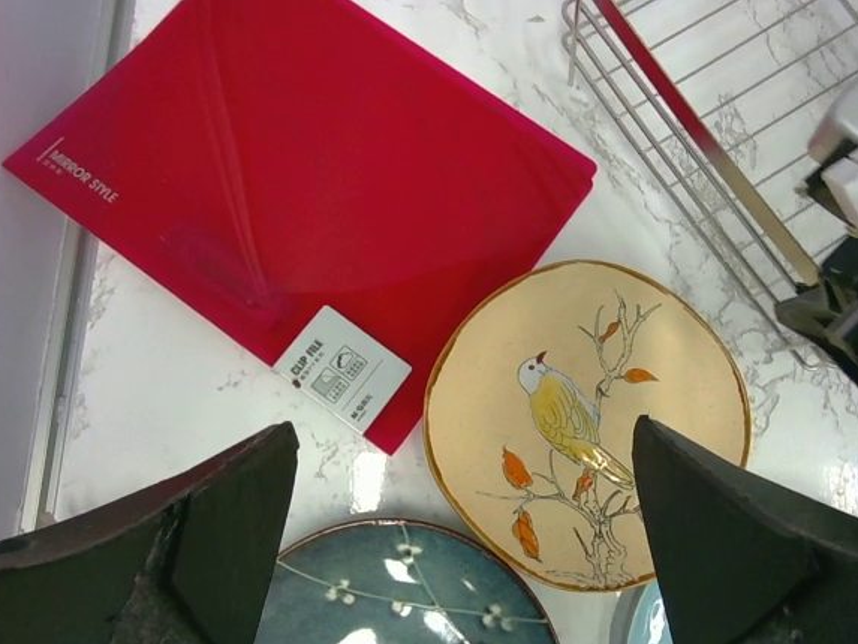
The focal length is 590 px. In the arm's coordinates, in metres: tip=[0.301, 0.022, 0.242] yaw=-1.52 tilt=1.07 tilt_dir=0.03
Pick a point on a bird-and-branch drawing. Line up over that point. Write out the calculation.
Bird-and-branch drawing: pixel (568, 417)
Spot straight below the gripper: (452, 458)
Error right in the picture ≈ 0.073 m
Error up in the picture ≈ 0.025 m
Picture right, in the arm's axes = (cos(yaw), sin(yaw)) = (cos(-1.52), sin(-1.52)) = (0.051, -0.999)
Picture up, in the arm's axes = (-sin(yaw), cos(yaw)) = (0.999, 0.051)
Move = error right × picture right + error up × picture up = 0.073 × (0.051, -0.999) + 0.025 × (0.999, 0.051) = (0.029, -0.072) m
New position = tip + move = (0.301, 0.022) + (0.029, -0.072) = (0.330, -0.050) m
Length of the move = √(0.029² + (-0.072)²) = 0.078 m
Lined up before moving (within 0.02 m)? 0.078 ≥ 0.02, so no
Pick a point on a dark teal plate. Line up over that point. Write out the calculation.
Dark teal plate: pixel (394, 619)
Spot straight below the gripper: (452, 458)
Error right in the picture ≈ -0.036 m
Error up in the picture ≈ -0.096 m
Picture right, in the arm's axes = (cos(yaw), sin(yaw)) = (cos(-1.52), sin(-1.52)) = (0.051, -0.999)
Picture up, in the arm's axes = (-sin(yaw), cos(yaw)) = (0.999, 0.051)
Move = error right × picture right + error up × picture up = -0.036 × (0.051, -0.999) + (-0.096) × (0.999, 0.051) = (-0.098, 0.031) m
New position = tip + move = (0.301, 0.022) + (-0.098, 0.031) = (0.203, 0.053) m
Length of the move = √((-0.098)² + 0.031²) = 0.103 m
Lined up before moving (within 0.02 m)? 0.103 ≥ 0.02, so no
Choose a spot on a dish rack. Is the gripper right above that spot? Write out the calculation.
Dish rack: pixel (756, 66)
Spot straight below the gripper: (452, 458)
Error right in the picture ≈ 0.227 m
Error up in the picture ≈ 0.286 m
Picture right, in the arm's axes = (cos(yaw), sin(yaw)) = (cos(-1.52), sin(-1.52)) = (0.051, -0.999)
Picture up, in the arm's axes = (-sin(yaw), cos(yaw)) = (0.999, 0.051)
Move = error right × picture right + error up × picture up = 0.227 × (0.051, -0.999) + 0.286 × (0.999, 0.051) = (0.297, -0.212) m
New position = tip + move = (0.301, 0.022) + (0.297, -0.212) = (0.598, -0.190) m
Length of the move = √(0.297² + (-0.212)²) = 0.365 m
Lined up (within 0.02 m)? 0.365 ≥ 0.02, so no
